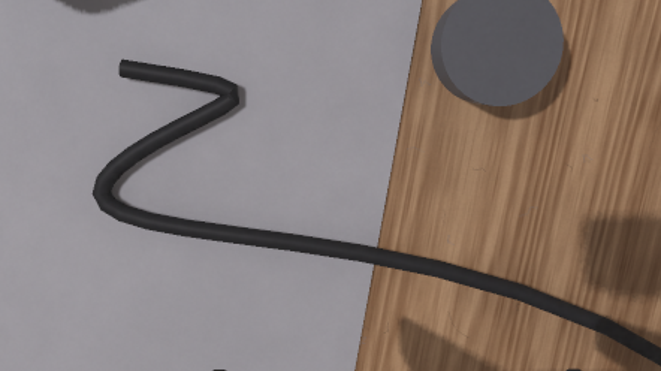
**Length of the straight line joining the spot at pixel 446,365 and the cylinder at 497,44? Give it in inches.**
4.9 inches

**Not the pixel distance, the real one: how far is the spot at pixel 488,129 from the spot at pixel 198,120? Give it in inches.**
4.1 inches

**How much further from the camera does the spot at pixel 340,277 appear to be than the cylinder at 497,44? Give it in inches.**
1.4 inches

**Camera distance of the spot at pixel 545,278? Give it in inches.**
8.3 inches

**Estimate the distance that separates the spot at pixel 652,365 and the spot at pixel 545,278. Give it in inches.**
2.3 inches

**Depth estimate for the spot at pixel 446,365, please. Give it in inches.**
8.6 inches

